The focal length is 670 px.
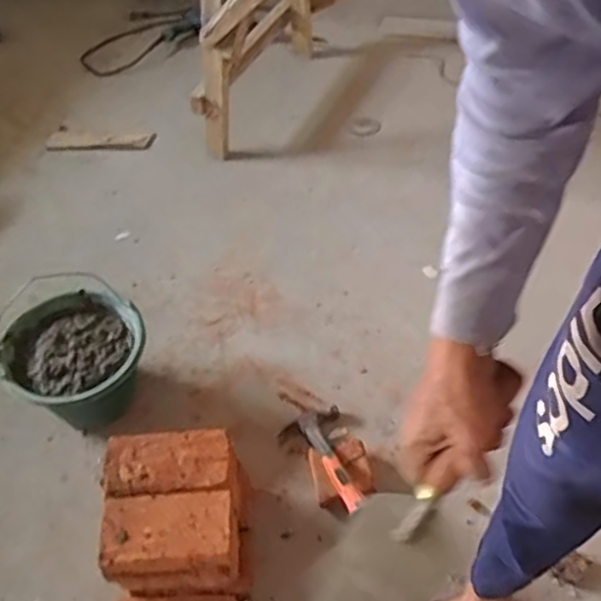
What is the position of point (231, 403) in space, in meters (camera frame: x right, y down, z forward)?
(-0.135, 0.202, 1.308)

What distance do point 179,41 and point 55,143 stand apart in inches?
24.58

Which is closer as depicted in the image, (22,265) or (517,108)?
(517,108)

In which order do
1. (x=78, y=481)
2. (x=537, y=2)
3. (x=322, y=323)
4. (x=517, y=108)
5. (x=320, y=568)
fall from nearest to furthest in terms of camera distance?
(x=537, y=2), (x=517, y=108), (x=320, y=568), (x=78, y=481), (x=322, y=323)

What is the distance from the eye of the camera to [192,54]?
6.938ft

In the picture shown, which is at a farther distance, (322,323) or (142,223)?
(142,223)

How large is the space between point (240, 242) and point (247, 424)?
0.505m

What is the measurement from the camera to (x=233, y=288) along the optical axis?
1510 mm

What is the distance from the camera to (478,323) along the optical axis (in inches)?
18.52

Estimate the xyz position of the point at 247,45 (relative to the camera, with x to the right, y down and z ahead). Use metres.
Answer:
(-0.149, -0.722, 1.913)

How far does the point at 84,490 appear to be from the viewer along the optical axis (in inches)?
46.73

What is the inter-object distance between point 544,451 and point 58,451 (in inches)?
35.19

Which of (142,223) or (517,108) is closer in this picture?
(517,108)

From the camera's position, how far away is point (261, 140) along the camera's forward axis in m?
2.144

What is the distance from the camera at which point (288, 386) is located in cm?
133.0

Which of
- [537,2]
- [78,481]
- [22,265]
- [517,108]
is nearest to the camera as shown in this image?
[537,2]

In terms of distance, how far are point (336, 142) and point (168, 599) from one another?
1.273 m

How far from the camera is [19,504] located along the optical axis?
1166 millimetres

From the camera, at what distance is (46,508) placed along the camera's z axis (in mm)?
1166

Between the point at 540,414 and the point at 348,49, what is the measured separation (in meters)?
1.877

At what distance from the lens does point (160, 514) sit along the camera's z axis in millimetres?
960

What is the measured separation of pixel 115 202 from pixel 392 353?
2.638ft

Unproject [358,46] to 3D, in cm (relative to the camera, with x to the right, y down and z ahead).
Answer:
(19.6, -85.1, 226.1)
